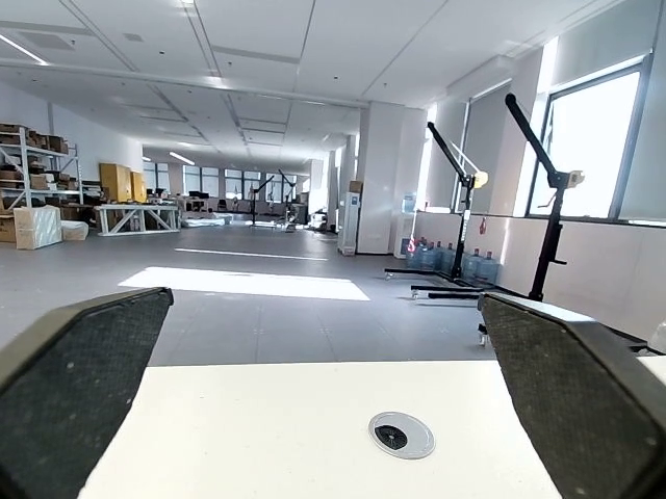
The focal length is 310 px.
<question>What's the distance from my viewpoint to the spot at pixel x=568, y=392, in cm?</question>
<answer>The spot at pixel x=568, y=392 sits about 6.1 cm away.</answer>
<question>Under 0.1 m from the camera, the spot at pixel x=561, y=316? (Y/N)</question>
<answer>Y</answer>
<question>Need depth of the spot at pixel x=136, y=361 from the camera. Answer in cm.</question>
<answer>Somewhere near 8.1 cm.</answer>
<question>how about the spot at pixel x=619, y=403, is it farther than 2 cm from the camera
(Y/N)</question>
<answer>Y</answer>
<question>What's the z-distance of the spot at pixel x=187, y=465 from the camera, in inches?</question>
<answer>9.5 in, roughly.</answer>
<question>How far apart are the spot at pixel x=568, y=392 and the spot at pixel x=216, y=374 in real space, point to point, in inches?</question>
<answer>About 14.2 in.</answer>
